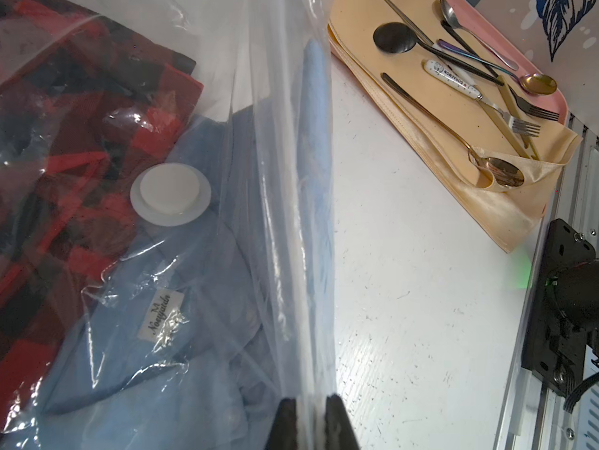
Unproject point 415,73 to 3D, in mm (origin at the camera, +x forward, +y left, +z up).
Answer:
(410, -151, 183)

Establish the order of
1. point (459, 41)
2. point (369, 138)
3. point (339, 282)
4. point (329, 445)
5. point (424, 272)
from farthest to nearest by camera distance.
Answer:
point (459, 41)
point (369, 138)
point (424, 272)
point (339, 282)
point (329, 445)

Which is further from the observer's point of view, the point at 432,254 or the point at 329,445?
the point at 432,254

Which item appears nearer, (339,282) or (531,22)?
(339,282)

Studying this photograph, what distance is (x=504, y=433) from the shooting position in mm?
295

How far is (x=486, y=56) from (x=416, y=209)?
0.978ft

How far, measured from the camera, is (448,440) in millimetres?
275

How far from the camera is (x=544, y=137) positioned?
17.79 inches

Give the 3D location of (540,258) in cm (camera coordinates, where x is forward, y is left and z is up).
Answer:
(38.8, -30.0, -3.9)

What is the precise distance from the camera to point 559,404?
32.5cm

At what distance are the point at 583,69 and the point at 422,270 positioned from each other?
0.432m

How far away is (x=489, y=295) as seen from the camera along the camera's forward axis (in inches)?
13.45

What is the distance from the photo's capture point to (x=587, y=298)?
0.322 meters

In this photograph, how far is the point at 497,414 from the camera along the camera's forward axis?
0.300m

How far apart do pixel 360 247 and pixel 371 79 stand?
0.188 metres

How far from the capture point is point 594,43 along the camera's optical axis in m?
0.448

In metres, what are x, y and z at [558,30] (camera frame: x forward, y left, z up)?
(0.459, -0.379, 0.266)

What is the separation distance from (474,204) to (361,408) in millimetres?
252

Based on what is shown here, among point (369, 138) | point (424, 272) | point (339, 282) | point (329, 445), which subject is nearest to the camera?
point (329, 445)

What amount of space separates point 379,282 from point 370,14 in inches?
12.87

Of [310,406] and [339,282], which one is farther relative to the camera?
[339,282]

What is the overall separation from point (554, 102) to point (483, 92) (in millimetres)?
159

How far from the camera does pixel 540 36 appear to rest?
0.476 metres
